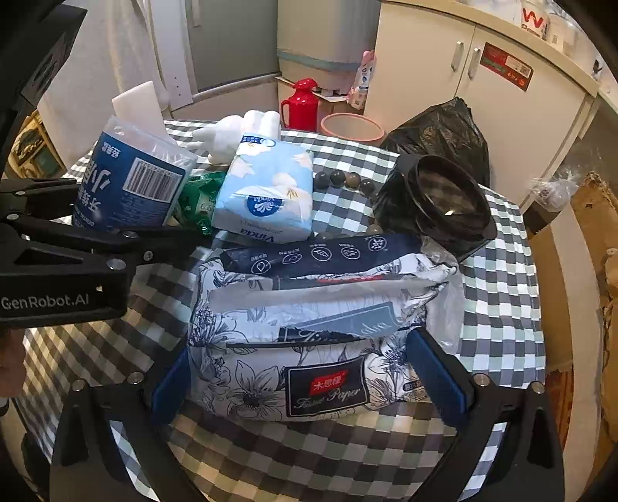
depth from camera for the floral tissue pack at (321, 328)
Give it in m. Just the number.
0.084
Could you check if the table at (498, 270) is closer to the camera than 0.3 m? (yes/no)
Yes.
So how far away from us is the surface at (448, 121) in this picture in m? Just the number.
0.465
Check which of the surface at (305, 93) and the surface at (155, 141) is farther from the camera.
surface at (305, 93)
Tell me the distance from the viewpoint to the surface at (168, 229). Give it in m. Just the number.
0.103
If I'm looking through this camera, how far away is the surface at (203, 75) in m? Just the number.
0.815
